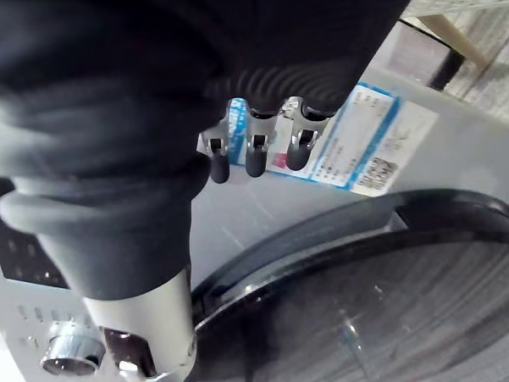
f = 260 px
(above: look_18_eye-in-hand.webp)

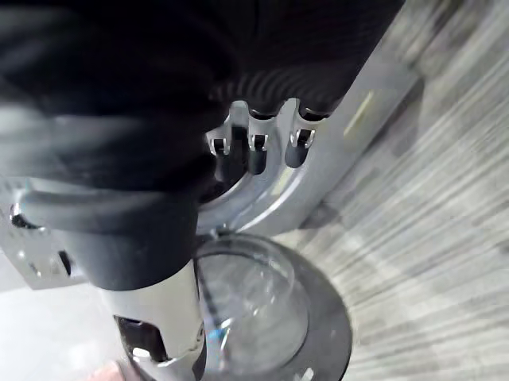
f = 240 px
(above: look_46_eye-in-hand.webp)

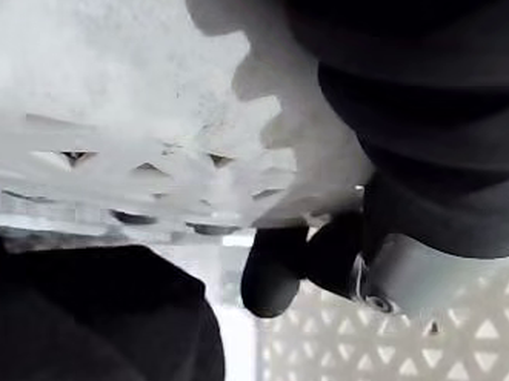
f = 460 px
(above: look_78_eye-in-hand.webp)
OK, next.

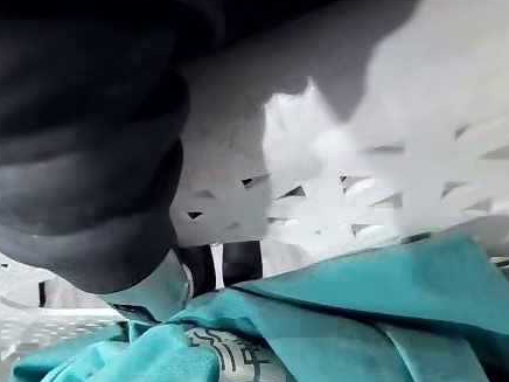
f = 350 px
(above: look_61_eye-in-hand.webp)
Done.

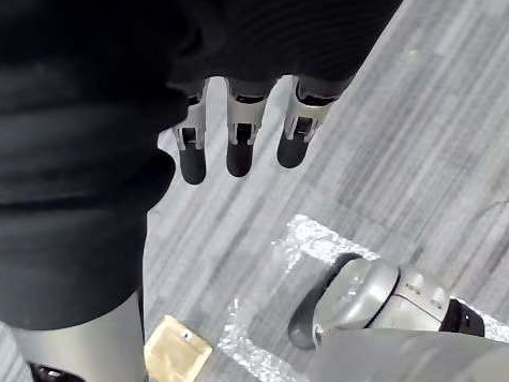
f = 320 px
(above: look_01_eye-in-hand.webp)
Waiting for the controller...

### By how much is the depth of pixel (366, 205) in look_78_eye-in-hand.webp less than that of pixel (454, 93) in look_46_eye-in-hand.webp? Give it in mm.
390

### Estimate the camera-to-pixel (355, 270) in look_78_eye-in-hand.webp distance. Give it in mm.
112

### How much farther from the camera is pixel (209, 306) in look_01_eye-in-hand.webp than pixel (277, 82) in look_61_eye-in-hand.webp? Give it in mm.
505

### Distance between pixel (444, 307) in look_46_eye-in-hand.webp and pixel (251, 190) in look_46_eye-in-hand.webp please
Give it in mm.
535

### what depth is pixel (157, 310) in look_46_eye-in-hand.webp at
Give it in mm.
65

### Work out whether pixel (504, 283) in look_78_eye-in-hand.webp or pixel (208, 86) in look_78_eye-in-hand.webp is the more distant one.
pixel (504, 283) in look_78_eye-in-hand.webp

